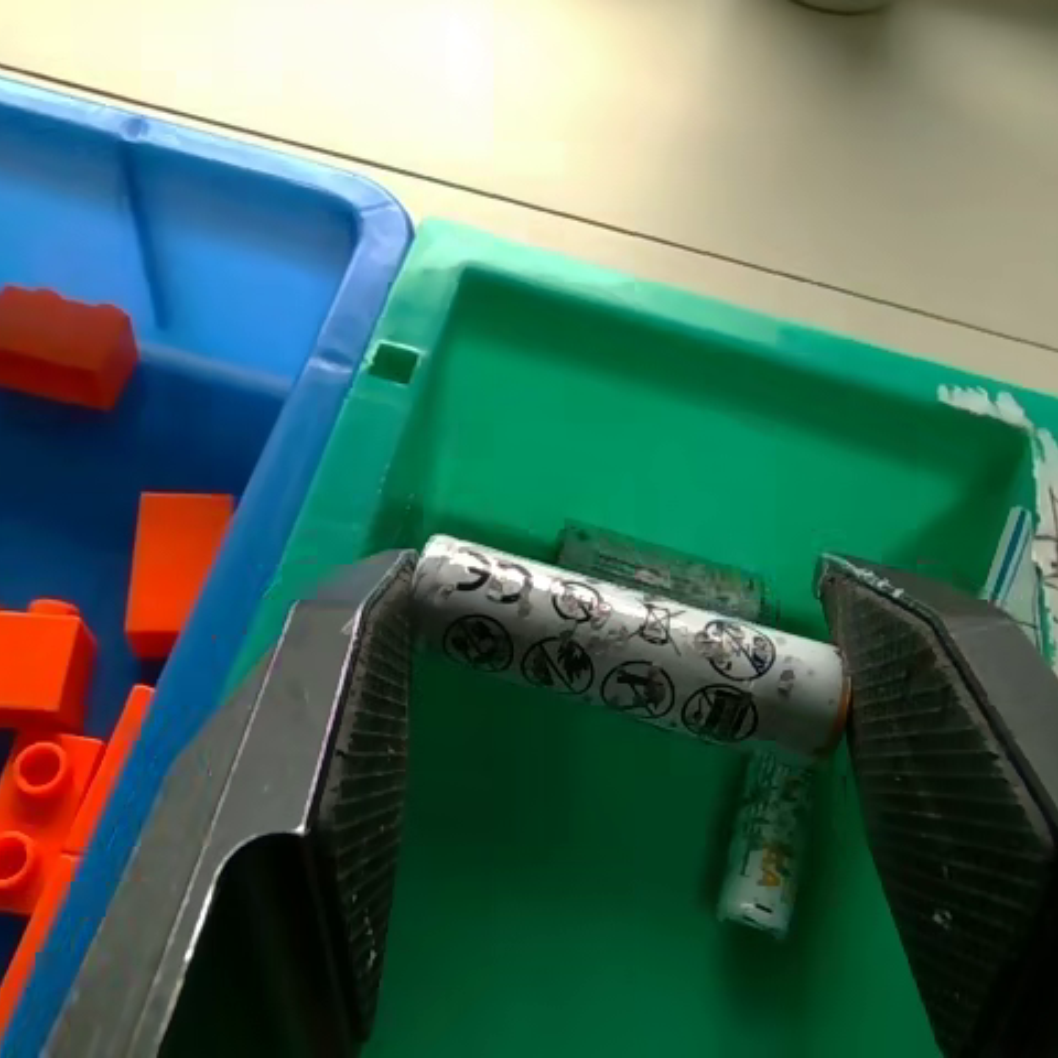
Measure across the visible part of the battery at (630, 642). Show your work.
Actual span ≈ 1.4 cm
Opposite edges: (612, 709), (645, 593)
Span in the image = √((645 - 612)² + (709 - 593)²) = 121 px
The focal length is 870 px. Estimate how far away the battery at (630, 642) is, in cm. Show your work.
Depth = focal length × actual span / span in the image = 870 × 1.4 / 121 = 10.1 cm
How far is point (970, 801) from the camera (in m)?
0.065
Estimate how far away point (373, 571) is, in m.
0.092
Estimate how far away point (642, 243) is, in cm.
26.7
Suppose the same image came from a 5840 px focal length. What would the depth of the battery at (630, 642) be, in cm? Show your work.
Depth = focal length × actual span / span in the image = 5840 × 1.4 / 121 = 67.6 cm
